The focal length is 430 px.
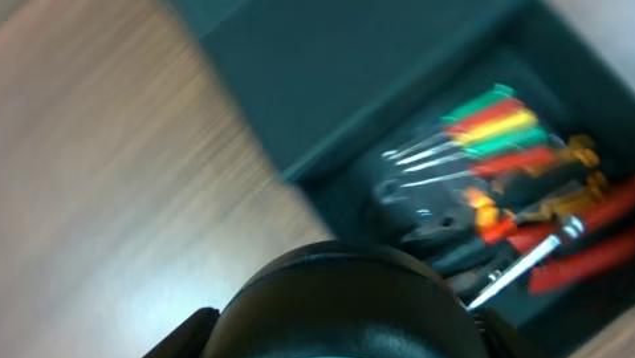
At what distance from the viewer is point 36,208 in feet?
1.296

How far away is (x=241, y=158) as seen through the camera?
1.178ft

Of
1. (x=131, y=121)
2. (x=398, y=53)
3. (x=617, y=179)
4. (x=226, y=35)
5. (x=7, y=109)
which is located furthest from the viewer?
(x=7, y=109)

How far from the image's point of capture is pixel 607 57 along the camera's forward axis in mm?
307

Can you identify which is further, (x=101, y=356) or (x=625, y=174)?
(x=101, y=356)

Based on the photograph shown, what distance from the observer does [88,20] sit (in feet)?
1.311

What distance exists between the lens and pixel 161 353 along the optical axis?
0.073m

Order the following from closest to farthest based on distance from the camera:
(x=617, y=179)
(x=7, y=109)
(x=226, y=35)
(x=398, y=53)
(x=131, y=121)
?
(x=398, y=53) → (x=617, y=179) → (x=226, y=35) → (x=131, y=121) → (x=7, y=109)

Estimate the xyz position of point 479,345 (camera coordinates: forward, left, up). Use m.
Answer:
(0.073, -0.028, -0.029)

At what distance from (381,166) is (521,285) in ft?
0.445

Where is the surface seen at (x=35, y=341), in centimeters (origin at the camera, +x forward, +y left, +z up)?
(38.5, 24.2, -14.0)

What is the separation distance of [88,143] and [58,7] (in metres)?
0.133

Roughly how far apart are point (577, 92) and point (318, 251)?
0.267 m

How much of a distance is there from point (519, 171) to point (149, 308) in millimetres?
311

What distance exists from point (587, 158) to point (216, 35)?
0.994 feet

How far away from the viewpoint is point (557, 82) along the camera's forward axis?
0.940 ft

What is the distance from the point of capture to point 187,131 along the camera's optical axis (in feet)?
1.217

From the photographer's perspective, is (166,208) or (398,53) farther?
(166,208)

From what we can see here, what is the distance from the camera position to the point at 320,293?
7.1cm

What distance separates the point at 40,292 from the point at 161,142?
6.62 inches

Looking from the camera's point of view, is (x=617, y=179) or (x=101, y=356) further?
(x=101, y=356)

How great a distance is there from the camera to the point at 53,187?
0.393 metres

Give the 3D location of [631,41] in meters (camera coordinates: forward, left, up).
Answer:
(0.304, -0.236, 0.103)
